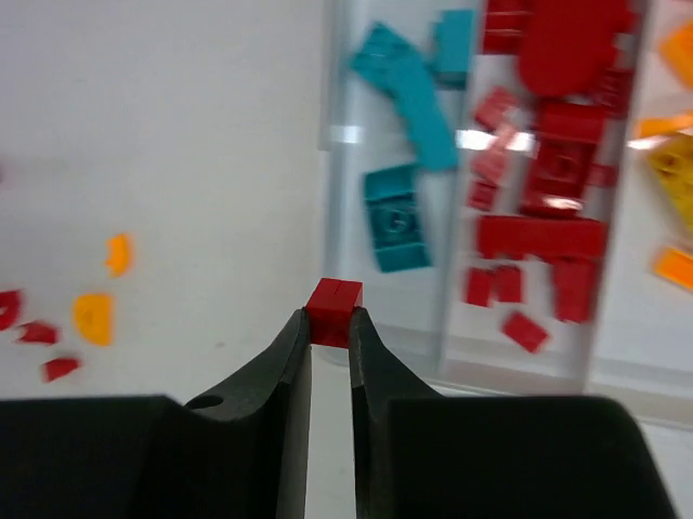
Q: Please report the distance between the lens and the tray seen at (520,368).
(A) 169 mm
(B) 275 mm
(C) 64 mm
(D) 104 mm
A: (B)
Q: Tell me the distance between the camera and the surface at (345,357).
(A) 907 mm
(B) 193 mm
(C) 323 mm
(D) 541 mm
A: (C)
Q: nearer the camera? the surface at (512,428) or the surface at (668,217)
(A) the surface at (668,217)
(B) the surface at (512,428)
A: (B)
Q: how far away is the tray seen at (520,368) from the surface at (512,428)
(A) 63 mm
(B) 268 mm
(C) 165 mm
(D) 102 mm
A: (B)
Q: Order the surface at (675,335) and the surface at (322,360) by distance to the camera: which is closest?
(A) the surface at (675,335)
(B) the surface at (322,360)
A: (A)
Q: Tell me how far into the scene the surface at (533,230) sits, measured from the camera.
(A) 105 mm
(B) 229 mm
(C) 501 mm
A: (B)
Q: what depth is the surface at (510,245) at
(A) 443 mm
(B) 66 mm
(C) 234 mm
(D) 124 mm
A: (C)
